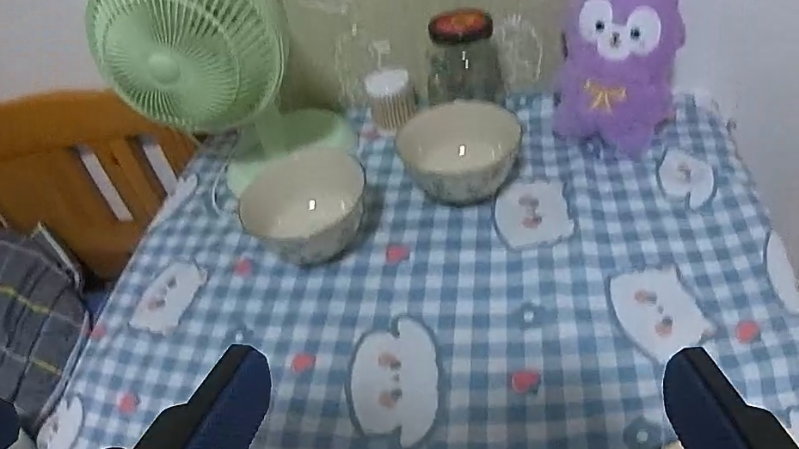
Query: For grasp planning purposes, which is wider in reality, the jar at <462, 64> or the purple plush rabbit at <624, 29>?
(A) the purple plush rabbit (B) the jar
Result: A
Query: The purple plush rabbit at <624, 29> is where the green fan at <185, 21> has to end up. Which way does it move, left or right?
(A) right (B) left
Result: A
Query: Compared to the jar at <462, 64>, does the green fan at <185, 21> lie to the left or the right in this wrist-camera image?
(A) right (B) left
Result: B
